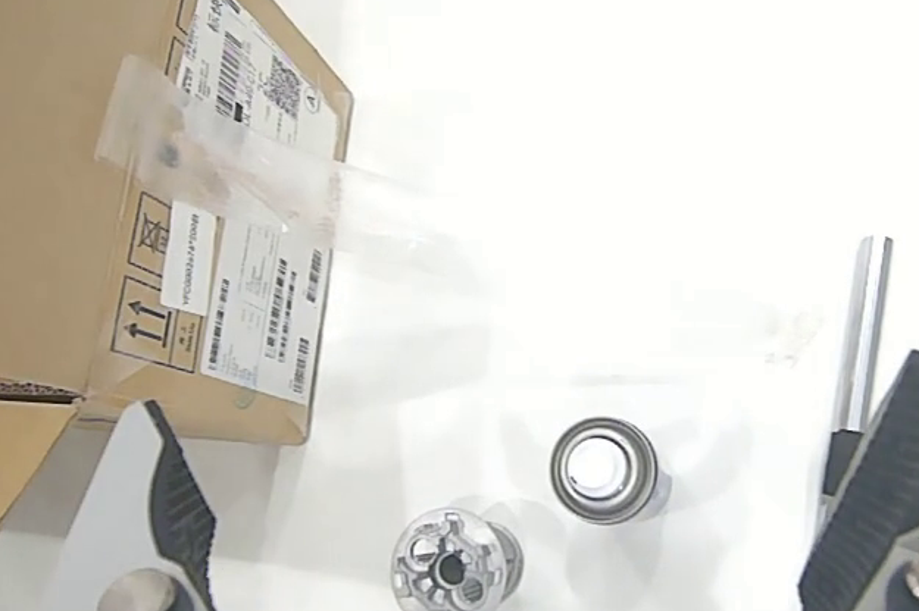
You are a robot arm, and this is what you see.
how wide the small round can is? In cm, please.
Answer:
Something like 4.2 cm.
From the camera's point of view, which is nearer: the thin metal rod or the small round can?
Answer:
The nearer one is the small round can.
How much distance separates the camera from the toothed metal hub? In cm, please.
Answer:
33.1 cm or so.
